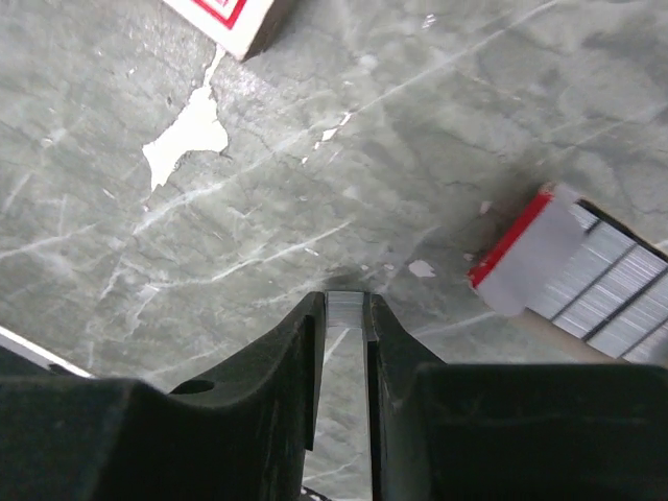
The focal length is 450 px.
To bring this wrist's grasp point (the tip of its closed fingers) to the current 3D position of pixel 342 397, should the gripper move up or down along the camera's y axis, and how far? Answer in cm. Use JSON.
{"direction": "down", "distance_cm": 4.1}

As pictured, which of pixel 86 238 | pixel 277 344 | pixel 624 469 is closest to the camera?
pixel 624 469

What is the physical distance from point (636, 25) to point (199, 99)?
0.368 ft

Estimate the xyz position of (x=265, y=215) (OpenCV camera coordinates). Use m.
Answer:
(-0.021, -0.011, 0.145)

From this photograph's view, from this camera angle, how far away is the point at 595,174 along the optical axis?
4.69 inches

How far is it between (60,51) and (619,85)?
0.149 meters

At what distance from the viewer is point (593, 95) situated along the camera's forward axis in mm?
109

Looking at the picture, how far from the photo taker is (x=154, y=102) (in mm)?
132

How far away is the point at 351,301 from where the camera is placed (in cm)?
15.6

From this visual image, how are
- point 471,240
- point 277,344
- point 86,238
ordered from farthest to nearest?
point 86,238 → point 471,240 → point 277,344

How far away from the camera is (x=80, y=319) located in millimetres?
186

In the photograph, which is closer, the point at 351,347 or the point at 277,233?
the point at 277,233

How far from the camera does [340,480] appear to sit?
214 mm

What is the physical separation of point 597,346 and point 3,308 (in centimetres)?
22.5

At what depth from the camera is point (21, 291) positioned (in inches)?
7.21

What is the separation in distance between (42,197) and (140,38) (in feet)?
0.228

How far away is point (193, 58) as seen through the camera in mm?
123

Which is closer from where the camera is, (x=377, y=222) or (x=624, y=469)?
(x=624, y=469)

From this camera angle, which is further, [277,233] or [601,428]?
[277,233]

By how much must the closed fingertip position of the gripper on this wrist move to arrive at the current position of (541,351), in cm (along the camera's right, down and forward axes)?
(6.9, 1.7, 0.4)

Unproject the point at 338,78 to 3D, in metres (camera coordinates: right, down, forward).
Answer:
(0.001, -0.045, 0.119)

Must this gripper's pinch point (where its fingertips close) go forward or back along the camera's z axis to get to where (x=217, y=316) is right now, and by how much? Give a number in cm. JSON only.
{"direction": "forward", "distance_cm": 2.3}

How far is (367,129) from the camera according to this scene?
0.125 metres

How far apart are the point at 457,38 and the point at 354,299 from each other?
86 millimetres

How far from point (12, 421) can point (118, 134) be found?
122mm

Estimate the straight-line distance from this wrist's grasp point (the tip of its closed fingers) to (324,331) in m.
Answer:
0.014

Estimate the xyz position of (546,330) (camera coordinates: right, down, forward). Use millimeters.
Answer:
(69, 26, 142)
